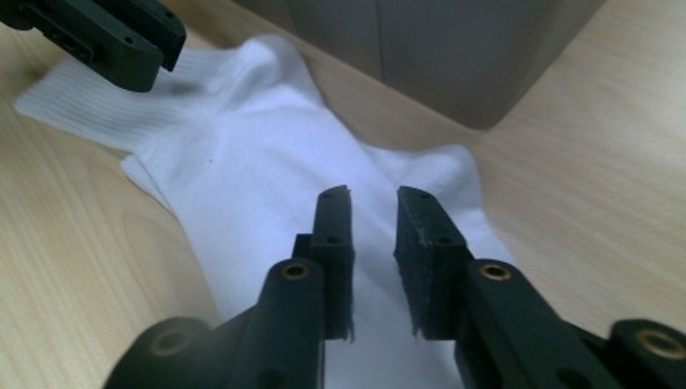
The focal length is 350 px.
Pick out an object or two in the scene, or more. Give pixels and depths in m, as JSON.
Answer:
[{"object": "sock", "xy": [267, 153], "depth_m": 0.148}]

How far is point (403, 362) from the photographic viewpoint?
0.315ft

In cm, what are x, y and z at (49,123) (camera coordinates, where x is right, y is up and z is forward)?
(-16.2, 3.9, 19.3)

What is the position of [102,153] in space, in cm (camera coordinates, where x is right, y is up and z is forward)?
(-12.3, 2.1, 17.9)

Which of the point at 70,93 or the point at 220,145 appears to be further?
the point at 70,93

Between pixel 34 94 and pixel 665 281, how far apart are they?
30.3 cm

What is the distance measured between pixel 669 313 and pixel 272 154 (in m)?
0.15

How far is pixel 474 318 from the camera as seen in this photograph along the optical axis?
65mm

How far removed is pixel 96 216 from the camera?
0.16m

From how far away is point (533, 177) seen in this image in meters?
0.14

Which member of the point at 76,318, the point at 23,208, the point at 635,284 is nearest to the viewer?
the point at 635,284

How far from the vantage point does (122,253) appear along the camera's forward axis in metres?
0.15

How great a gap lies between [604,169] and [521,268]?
0.185ft

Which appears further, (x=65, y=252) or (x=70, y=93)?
(x=70, y=93)

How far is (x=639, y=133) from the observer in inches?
5.76

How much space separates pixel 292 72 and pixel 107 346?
0.460 feet

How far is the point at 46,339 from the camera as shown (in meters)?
0.14

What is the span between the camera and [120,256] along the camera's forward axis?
150mm
